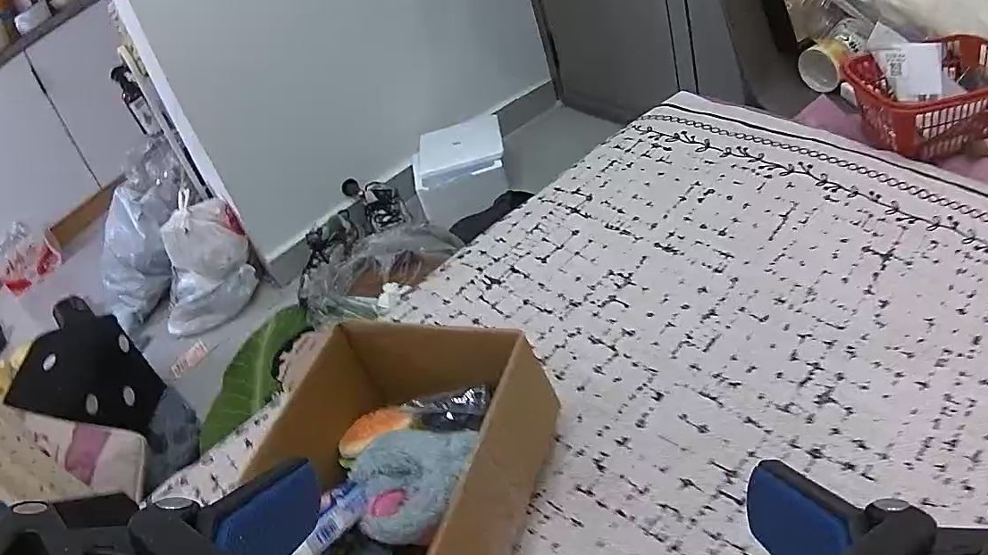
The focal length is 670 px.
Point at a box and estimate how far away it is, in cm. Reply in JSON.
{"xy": [459, 175], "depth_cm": 140.3}
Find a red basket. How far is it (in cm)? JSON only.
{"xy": [925, 131], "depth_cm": 56.1}
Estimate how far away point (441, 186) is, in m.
1.410
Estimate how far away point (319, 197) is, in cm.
148.7
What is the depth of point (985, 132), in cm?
56.5
